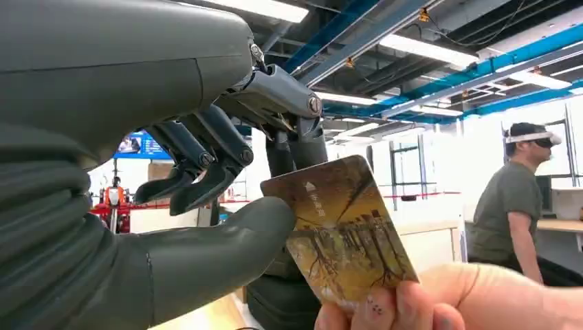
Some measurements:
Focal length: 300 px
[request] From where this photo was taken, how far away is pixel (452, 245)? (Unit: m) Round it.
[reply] 0.46 meters.
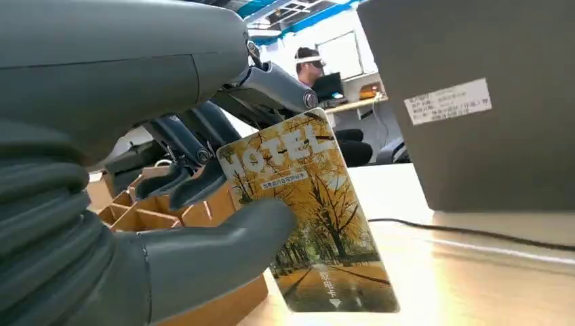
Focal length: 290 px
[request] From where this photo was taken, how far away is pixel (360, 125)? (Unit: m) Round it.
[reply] 2.69 meters.
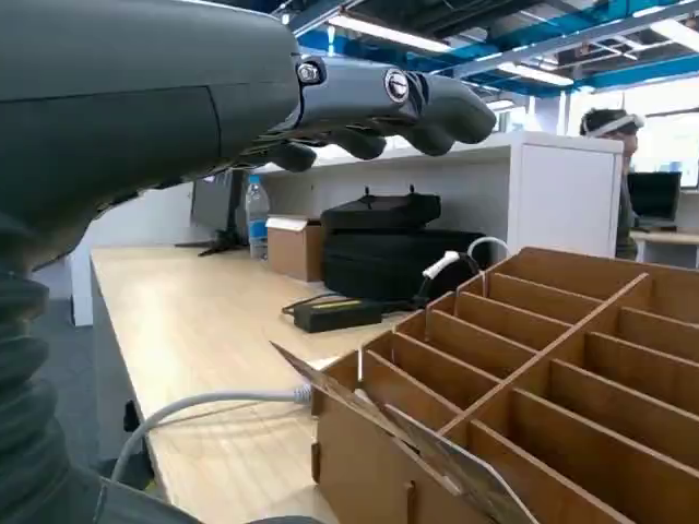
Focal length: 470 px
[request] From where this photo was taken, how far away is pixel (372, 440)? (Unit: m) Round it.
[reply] 0.22 meters.
